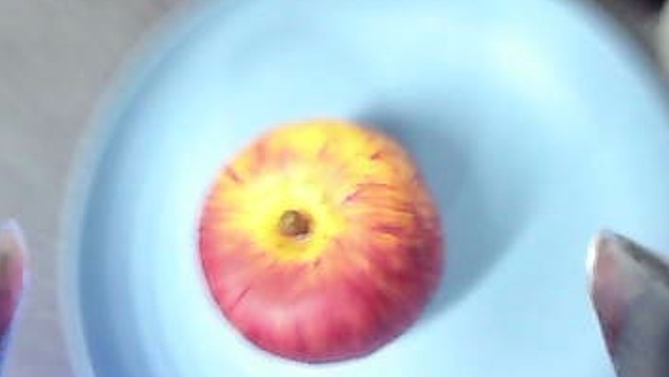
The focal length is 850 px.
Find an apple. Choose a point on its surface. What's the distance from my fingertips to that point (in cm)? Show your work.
Where the fingertips would meet: pixel (309, 255), depth ≈ 13.4 cm
Apple: pixel (323, 241), depth ≈ 22.2 cm
Ahead = object depth - fingertip depth = 22.2 - 13.4 = 8.8 cm
Right of the fingertips ≈ 0.3 cm
Down from the fingertips ≈ 1.4 cm
Distance = √(ahead² + right² + down²) = √(8.8² + 0.3² + 1.4²) = 8.9 cm
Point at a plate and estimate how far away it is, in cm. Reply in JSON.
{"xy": [525, 131], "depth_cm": 28.2}
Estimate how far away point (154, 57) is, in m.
0.285
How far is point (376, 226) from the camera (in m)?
0.218
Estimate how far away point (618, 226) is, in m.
0.271
